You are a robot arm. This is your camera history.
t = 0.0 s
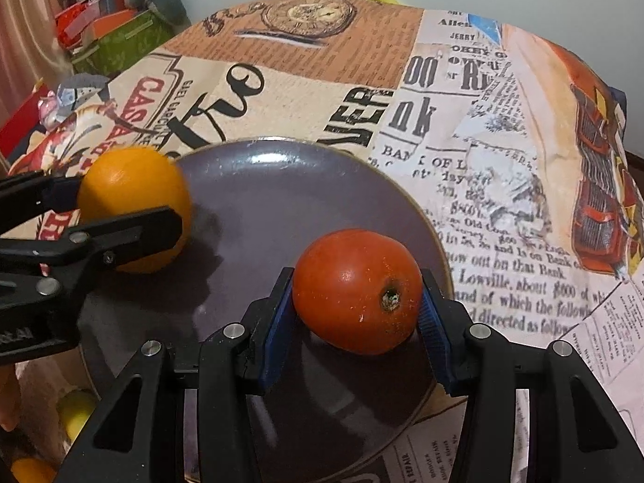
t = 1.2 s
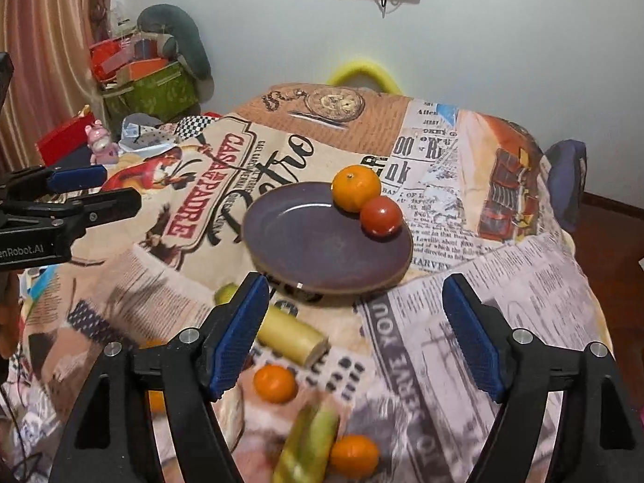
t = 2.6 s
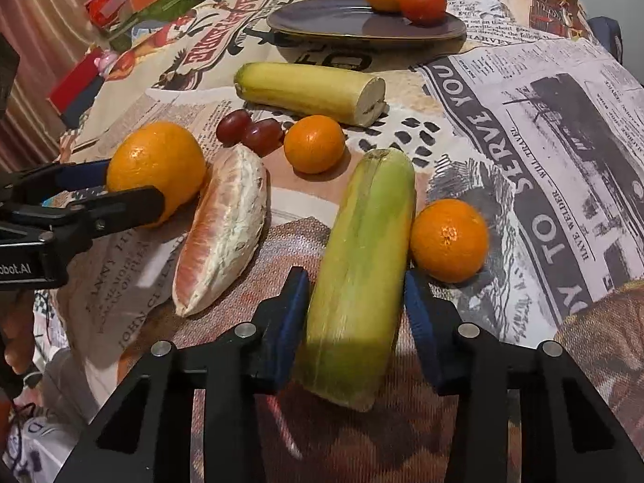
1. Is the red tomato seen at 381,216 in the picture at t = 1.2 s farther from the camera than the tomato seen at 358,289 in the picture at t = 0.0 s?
Yes
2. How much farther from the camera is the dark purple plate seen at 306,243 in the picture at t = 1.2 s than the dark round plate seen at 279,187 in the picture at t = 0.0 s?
15.4 cm
